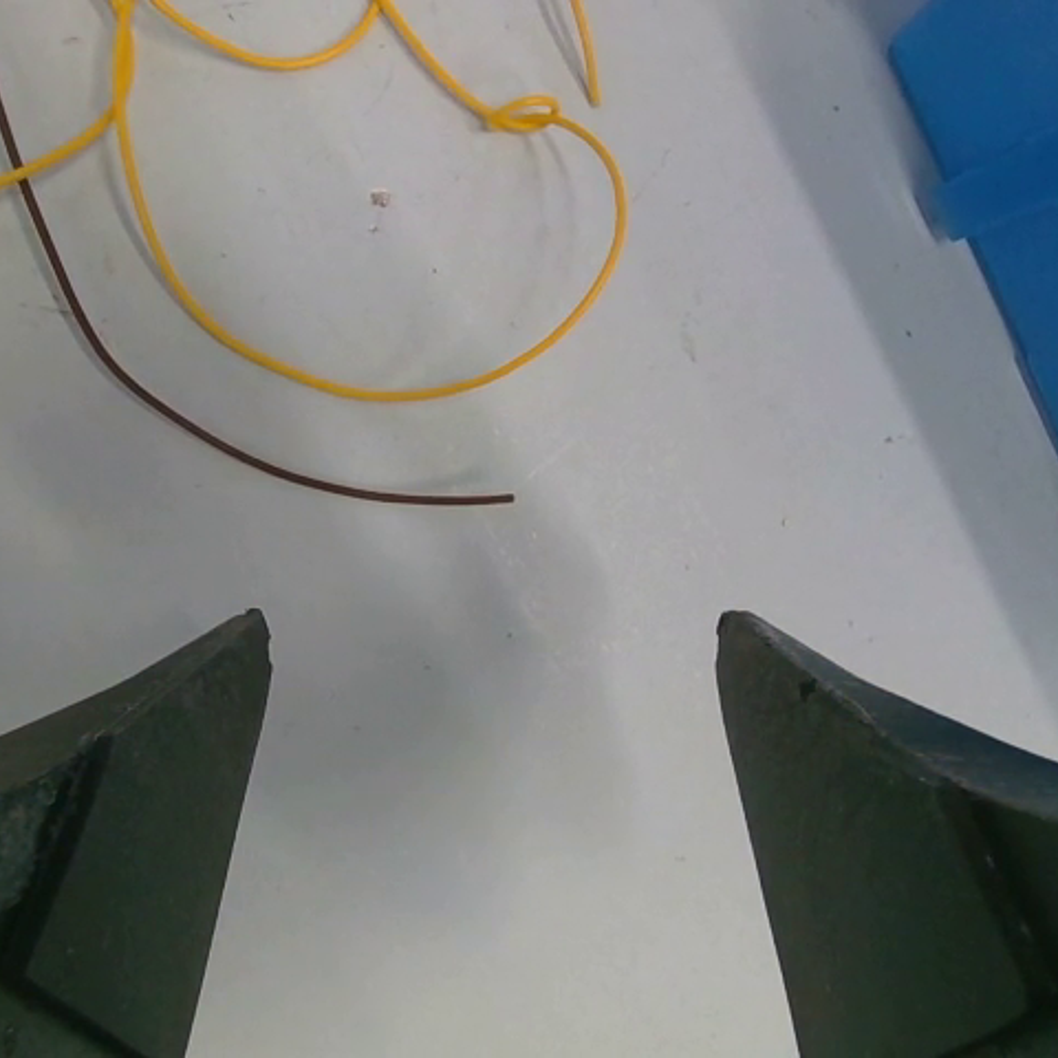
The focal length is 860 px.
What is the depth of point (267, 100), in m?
0.182
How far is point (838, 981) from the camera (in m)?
0.099
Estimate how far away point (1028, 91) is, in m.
0.199
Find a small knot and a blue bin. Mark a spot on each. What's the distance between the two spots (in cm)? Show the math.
Small knot: at (532, 111), depth ~ 19.9 cm
Blue bin: at (1052, 104), depth ~ 19.6 cm
Gap across the image ~ 12.0 cm
Depth gap = 19.9 - 19.6 = 0.3 cm
Distance = sqrt(gap across the image**2 + depth gap**2) = sqrt(12.0**2 + 0.3**2) = 12.0 cm
